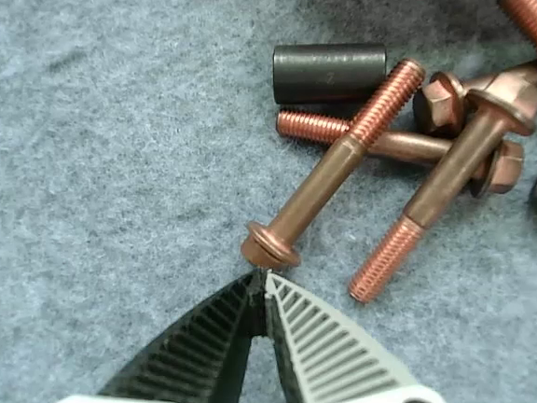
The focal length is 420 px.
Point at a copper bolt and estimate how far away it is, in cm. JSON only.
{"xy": [267, 247], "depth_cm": 12.2}
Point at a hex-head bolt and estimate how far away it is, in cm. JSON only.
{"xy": [534, 16], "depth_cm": 12.2}
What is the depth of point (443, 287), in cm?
13.3
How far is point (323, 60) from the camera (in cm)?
12.7
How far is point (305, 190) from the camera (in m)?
0.129
